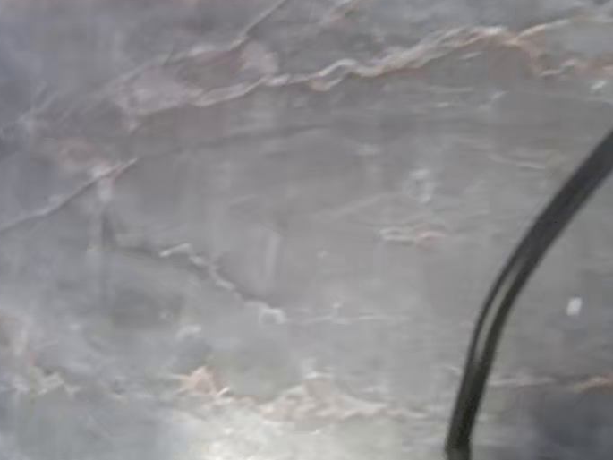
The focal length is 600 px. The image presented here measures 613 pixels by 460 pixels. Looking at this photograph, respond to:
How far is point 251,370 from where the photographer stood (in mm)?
140

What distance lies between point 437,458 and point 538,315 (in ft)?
0.111

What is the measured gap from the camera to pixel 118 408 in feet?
0.503

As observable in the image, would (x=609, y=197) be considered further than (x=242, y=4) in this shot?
No

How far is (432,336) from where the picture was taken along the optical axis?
124 millimetres

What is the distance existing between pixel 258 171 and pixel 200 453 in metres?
0.060

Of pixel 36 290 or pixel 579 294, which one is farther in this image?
pixel 36 290

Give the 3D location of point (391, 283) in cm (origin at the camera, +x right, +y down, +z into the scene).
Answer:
(1.9, 1.0, 12.9)

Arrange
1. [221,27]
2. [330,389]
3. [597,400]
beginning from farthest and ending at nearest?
1. [221,27]
2. [330,389]
3. [597,400]

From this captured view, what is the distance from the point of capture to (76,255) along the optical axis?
0.534ft

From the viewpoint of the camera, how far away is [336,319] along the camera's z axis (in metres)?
0.133

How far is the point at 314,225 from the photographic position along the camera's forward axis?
0.450 feet

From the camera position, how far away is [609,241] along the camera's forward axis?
0.110 m

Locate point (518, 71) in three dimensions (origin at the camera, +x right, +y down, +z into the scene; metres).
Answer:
(0.046, -0.032, 0.121)

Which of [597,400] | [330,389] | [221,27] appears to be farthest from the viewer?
[221,27]

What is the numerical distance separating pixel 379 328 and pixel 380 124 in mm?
42

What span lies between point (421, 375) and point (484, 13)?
74 mm

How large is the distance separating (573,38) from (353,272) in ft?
0.218

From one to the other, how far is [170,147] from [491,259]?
8.2 cm

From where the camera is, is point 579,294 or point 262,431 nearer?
point 579,294

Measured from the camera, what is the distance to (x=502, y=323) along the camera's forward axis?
11.6 cm

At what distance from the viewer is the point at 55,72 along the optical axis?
0.564ft

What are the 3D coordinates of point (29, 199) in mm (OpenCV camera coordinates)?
(-67, -8, 171)
